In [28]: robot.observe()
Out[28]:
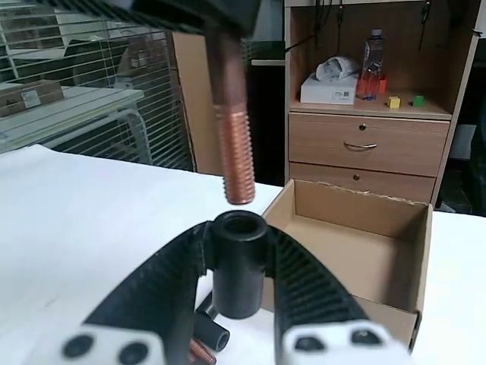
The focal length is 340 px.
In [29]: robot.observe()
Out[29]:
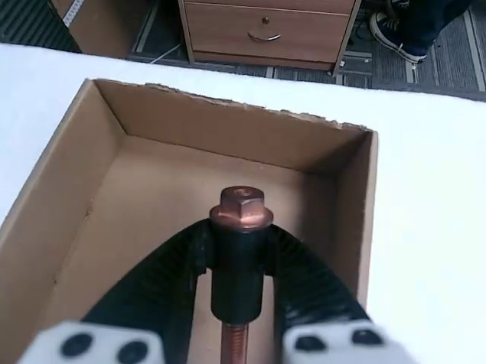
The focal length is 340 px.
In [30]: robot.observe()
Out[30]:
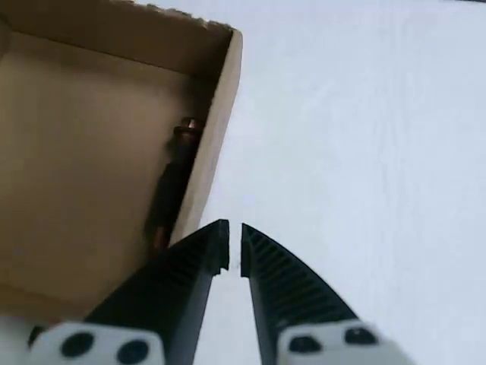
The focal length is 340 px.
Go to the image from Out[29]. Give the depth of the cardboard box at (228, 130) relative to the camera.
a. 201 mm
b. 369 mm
a
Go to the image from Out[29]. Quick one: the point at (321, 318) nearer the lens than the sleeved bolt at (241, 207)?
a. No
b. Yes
b
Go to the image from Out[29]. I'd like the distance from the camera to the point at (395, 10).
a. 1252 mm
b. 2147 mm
a
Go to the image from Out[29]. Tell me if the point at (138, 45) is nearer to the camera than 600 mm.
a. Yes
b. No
b
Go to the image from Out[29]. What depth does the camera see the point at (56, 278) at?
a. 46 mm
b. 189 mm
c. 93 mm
b
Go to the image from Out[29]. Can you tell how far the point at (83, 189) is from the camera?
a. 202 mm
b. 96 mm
a
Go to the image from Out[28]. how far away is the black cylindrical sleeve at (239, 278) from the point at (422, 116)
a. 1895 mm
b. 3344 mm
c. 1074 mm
c
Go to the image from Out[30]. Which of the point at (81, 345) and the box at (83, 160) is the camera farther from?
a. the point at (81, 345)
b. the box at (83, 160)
b
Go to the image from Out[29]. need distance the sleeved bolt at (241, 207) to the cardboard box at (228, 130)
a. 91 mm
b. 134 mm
a
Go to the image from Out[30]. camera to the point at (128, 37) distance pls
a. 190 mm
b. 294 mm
a
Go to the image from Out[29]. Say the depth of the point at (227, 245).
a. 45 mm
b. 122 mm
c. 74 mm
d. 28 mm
b
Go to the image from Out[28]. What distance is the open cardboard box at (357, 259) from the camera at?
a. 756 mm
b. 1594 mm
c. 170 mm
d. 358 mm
d
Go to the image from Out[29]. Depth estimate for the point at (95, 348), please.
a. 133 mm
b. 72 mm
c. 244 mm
b
